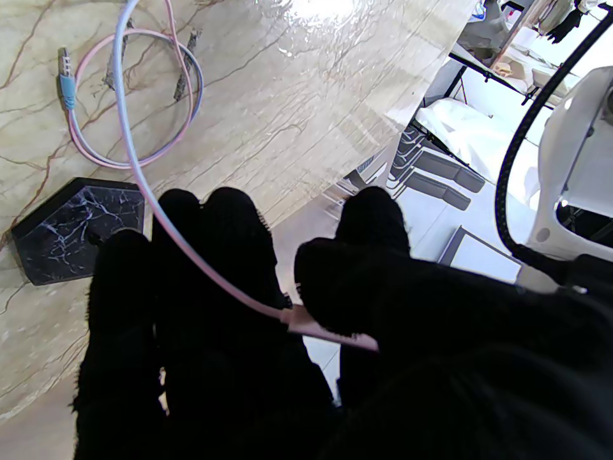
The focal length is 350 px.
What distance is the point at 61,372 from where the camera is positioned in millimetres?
353

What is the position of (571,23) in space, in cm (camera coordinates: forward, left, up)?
(210.7, -154.1, 120.7)

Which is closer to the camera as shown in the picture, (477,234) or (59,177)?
(59,177)

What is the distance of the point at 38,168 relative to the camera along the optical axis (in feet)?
0.649

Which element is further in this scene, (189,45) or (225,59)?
(225,59)

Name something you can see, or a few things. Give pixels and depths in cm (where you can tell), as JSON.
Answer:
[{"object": "thin pink earphone cable", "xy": [143, 185]}, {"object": "teal-tipped plug", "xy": [66, 80], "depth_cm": 17.6}]

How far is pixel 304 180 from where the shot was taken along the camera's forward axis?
59.7 cm

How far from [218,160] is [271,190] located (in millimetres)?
167

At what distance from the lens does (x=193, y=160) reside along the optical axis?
31.4cm

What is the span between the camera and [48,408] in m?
0.372

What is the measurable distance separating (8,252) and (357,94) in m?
0.486

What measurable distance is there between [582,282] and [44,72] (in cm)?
26.2

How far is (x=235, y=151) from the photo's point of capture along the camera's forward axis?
1.194 feet

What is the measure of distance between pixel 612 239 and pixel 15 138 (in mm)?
325

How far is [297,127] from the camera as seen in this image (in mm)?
450

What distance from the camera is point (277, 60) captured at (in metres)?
0.325

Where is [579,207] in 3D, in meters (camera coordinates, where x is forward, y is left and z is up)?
(0.192, -0.144, 0.012)

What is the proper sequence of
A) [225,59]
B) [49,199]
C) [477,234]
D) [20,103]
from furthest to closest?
[477,234] > [225,59] > [49,199] > [20,103]
